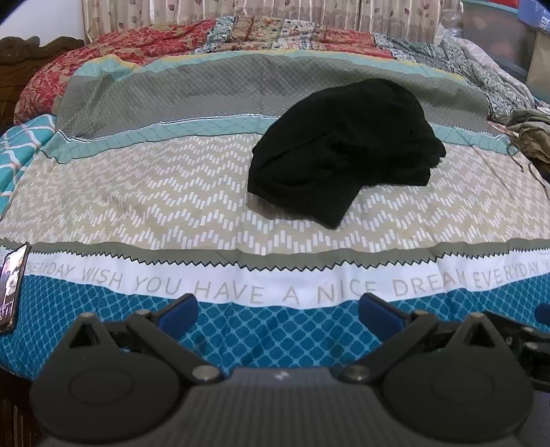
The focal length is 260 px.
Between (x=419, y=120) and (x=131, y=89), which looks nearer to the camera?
(x=419, y=120)

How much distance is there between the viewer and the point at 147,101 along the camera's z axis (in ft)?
1.798

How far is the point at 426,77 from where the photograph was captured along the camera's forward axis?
0.530m

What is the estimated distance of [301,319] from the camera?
208mm

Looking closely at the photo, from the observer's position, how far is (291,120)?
0.309m

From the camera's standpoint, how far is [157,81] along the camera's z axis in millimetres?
551

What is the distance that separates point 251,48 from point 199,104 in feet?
1.068

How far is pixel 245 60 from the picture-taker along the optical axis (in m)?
0.538

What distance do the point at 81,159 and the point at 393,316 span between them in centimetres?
65.3

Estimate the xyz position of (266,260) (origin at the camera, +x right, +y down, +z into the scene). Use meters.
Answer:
(-0.015, 0.023, 0.255)

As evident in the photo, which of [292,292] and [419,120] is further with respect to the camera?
[419,120]

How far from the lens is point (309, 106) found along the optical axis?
0.307m

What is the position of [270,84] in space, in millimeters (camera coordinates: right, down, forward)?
(-28, -375, 551)

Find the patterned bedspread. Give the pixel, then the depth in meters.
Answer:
(155, 193), 0.323 meters

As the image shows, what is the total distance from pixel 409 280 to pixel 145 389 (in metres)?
0.241

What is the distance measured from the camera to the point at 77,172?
40.2 cm

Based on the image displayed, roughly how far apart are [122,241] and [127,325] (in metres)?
0.224

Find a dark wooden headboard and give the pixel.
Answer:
(31, 52)

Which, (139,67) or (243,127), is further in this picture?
(139,67)

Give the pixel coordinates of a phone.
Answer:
(12, 282)
